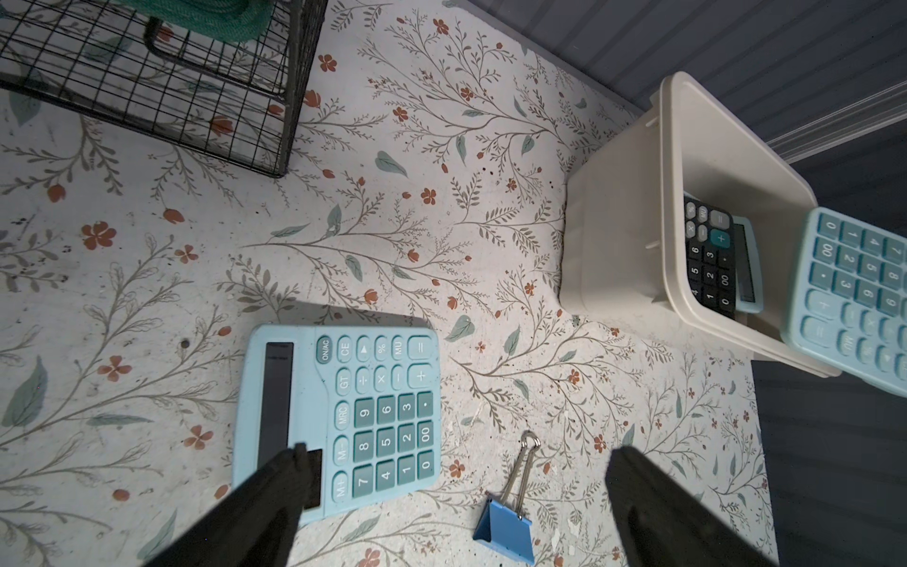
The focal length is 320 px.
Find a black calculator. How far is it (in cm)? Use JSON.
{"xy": [710, 256], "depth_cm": 32.2}
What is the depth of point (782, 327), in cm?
24.5
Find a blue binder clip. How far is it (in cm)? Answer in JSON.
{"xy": [502, 530], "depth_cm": 26.8}
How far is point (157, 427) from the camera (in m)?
0.20
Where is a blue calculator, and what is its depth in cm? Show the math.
Position in the image: (338, 388)
Opposite edges: (236, 423), (440, 427)
Size in the image = sqrt((440 - 236)^2 + (427 - 423)^2) = 204 px
Physical size: about 14.4 cm
Depth = focal length * physical size / size in the image = 320 * 14.4 / 204 = 22.6 cm
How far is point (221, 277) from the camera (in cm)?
22.6
